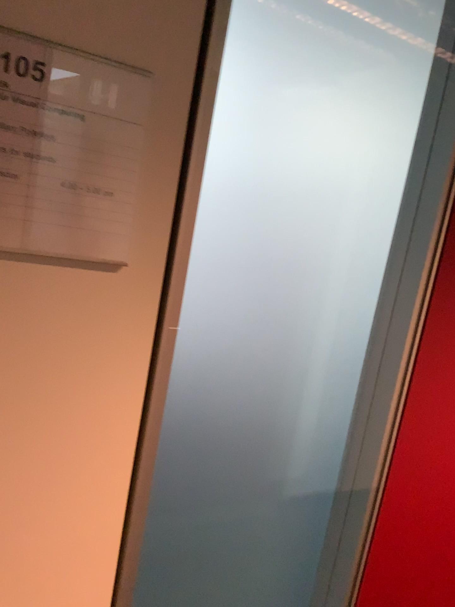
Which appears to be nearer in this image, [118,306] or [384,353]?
[118,306]

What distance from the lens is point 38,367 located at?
1.88 ft

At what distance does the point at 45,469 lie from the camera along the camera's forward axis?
1.99ft

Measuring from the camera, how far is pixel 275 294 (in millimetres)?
834

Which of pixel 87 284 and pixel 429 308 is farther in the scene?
pixel 429 308

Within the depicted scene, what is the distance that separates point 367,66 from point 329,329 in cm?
45

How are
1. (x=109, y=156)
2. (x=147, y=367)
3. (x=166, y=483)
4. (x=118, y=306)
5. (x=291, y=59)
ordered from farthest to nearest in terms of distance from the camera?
(x=166, y=483), (x=291, y=59), (x=147, y=367), (x=118, y=306), (x=109, y=156)

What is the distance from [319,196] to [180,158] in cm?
31

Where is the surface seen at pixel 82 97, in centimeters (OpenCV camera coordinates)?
(-15, -21, 53)

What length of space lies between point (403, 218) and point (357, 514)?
54 centimetres

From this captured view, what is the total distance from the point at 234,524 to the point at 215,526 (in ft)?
0.13

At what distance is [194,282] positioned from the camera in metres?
0.76

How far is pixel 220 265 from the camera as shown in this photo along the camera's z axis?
2.54ft

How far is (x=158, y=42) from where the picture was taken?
0.56m

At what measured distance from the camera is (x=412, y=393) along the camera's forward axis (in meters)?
0.91

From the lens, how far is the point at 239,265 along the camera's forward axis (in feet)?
2.59

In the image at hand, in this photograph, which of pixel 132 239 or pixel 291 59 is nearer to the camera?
pixel 132 239

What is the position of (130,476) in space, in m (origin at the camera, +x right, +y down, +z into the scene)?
(-0.13, 0.24, 0.67)

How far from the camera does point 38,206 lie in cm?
53

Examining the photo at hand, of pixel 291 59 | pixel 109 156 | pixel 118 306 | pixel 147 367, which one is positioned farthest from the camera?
pixel 291 59

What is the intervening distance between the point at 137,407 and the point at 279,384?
12.2 inches

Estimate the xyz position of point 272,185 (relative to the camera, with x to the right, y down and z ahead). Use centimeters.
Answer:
(7, -17, 79)

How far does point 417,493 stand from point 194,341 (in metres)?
0.55
